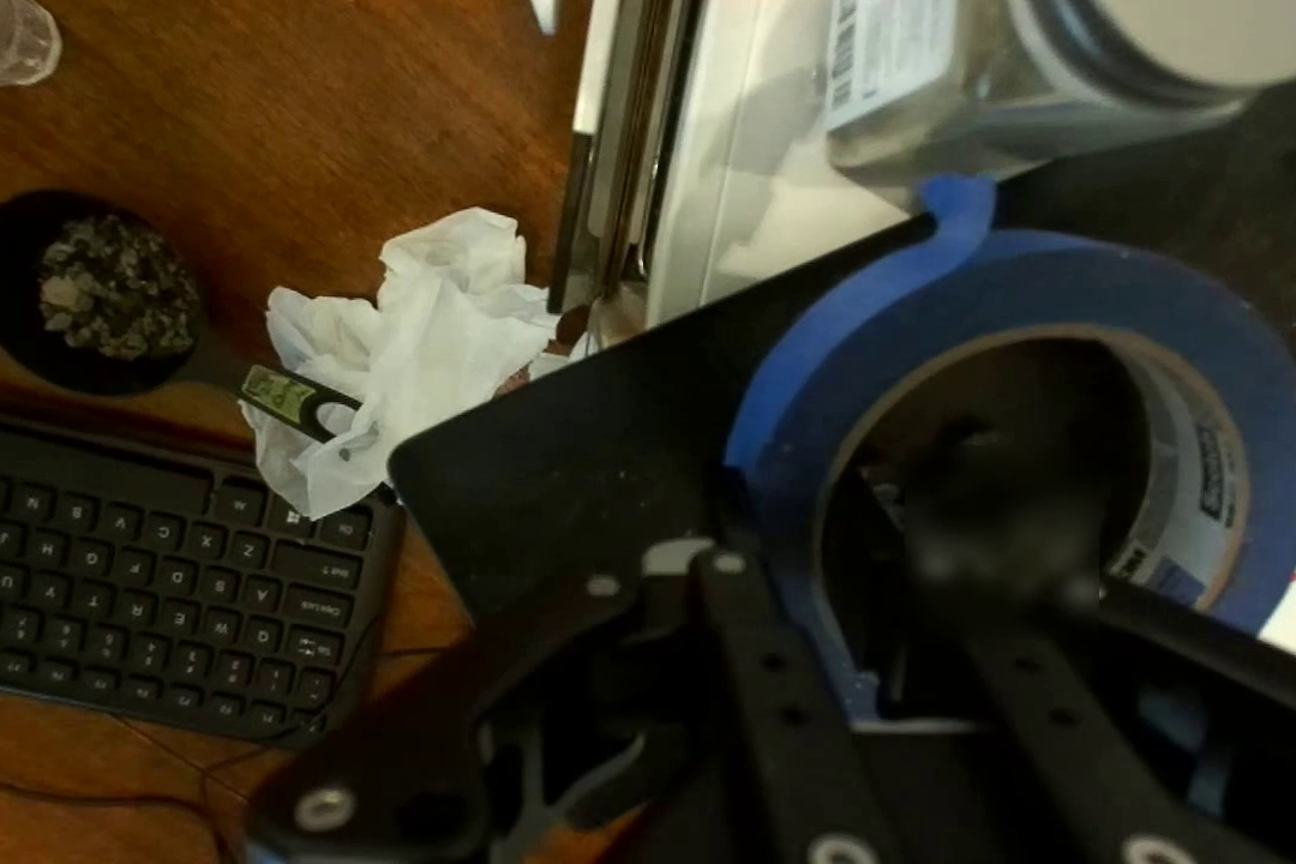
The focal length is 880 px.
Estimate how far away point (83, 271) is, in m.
0.38
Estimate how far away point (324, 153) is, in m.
0.39
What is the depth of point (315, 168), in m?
0.39
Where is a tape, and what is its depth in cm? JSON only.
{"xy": [982, 289], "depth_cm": 14.0}
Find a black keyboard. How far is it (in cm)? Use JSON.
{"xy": [87, 571], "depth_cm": 40.1}
